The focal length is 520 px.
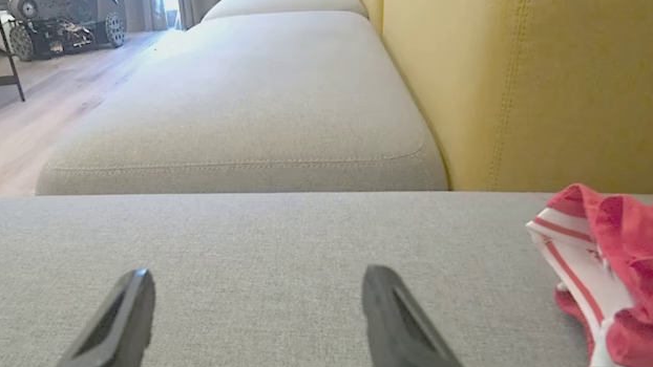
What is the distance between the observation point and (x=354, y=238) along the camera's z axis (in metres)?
0.392

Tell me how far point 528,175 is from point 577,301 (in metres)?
0.355

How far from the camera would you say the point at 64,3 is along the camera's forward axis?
3.197 m

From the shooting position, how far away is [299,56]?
3.401 feet

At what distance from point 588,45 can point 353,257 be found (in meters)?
0.352

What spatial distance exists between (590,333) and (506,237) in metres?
0.126

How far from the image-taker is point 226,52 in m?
1.100

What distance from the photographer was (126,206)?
467 mm

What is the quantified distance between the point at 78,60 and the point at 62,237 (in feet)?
9.772

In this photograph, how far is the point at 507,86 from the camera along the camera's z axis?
1.947ft

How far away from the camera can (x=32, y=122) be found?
1.939 meters

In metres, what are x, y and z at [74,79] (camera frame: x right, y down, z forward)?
(-1.285, -0.541, 2.554)

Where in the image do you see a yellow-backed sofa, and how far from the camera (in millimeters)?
(585, 2), 541 millimeters

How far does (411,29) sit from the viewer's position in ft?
3.502

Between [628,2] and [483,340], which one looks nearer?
[483,340]

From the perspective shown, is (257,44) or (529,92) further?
(257,44)

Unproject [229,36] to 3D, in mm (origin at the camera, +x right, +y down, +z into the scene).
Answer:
(-238, -357, 1282)

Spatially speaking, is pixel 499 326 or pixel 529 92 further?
pixel 529 92
